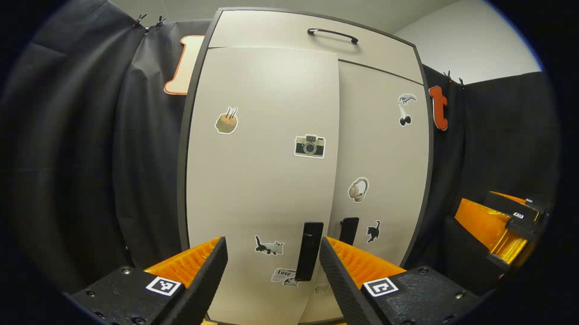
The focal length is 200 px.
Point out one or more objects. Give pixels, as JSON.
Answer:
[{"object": "black handle", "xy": [308, 250]}]

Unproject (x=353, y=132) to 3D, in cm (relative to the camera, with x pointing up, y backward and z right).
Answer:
(6.3, -33.7, 12.0)

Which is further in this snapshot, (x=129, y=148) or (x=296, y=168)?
(x=129, y=148)

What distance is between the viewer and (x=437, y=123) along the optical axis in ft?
2.497

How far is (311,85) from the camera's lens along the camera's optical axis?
303 millimetres

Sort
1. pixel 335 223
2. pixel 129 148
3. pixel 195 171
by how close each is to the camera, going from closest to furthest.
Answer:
pixel 195 171
pixel 335 223
pixel 129 148

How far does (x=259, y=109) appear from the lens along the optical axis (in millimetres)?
293

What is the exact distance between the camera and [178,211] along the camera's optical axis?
0.283 meters

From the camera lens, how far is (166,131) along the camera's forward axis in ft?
1.818

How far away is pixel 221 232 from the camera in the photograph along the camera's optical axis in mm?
286

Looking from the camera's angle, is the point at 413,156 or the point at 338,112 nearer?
the point at 338,112

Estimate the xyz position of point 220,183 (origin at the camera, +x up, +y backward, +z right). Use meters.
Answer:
(-0.038, -0.286, -0.109)

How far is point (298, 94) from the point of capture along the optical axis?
30.0 centimetres

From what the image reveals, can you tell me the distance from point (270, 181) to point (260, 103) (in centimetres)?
14.4

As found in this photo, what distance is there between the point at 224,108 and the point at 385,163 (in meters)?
0.321

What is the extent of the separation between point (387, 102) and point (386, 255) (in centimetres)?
39.1

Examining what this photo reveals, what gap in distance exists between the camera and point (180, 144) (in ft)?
0.926

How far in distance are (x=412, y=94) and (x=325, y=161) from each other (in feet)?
0.987
